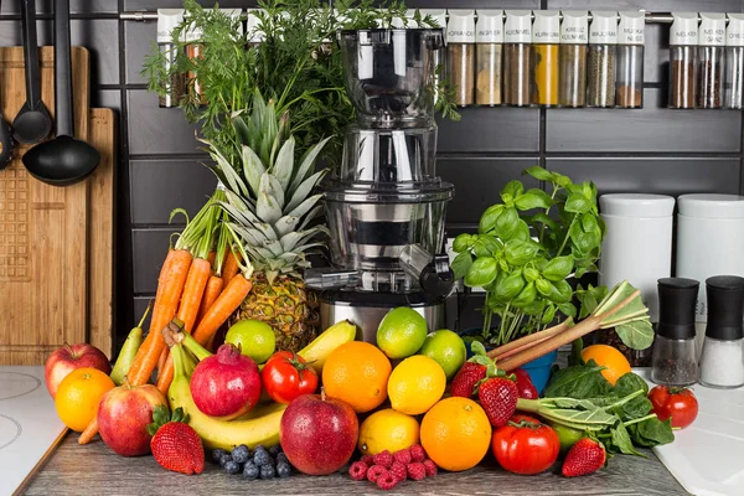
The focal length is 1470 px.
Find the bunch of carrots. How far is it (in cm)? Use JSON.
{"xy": [192, 292], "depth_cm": 174.3}
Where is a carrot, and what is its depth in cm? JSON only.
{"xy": [160, 316], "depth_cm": 174.7}
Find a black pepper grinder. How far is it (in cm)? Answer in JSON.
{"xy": [675, 332], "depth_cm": 184.1}
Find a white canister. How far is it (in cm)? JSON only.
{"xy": [637, 243], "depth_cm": 196.8}
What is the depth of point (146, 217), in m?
2.085
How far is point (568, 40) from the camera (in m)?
2.022
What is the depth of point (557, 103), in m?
2.036
